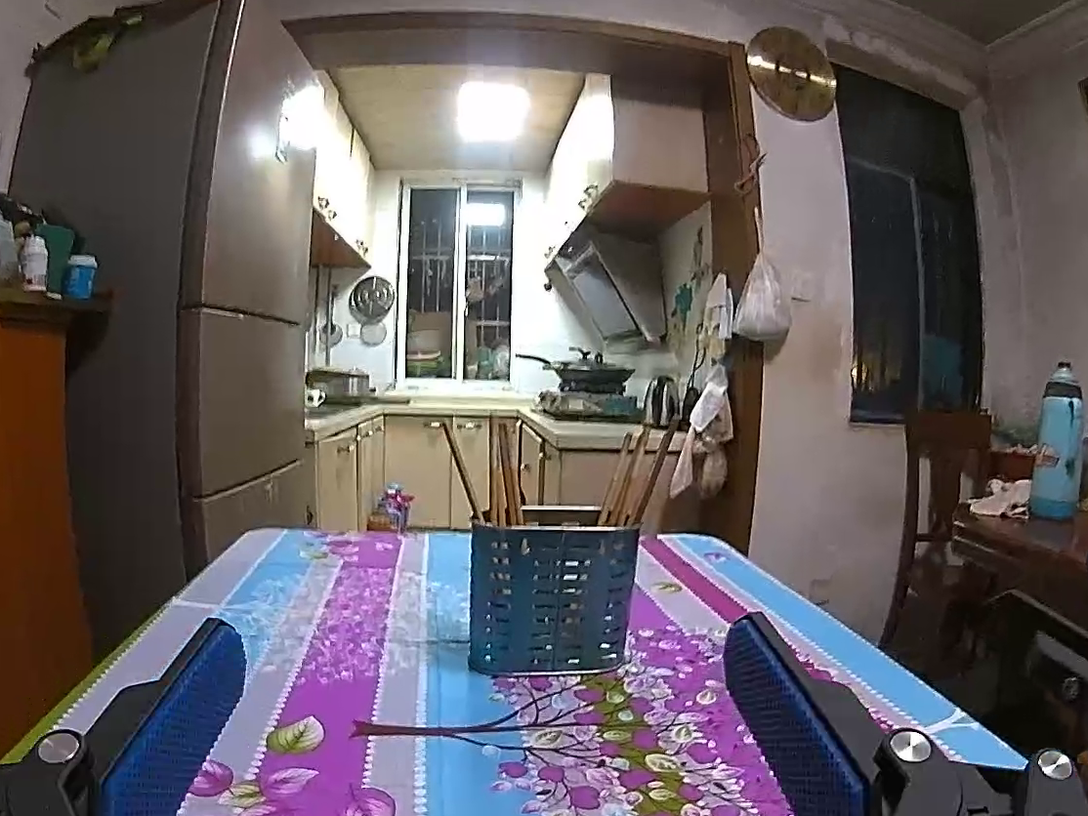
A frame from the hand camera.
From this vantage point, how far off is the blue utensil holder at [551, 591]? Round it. Somewhere near 50 centimetres.
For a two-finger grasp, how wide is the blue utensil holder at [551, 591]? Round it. Something like 14 centimetres.
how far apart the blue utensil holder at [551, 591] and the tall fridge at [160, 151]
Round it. They're about 107 centimetres apart.
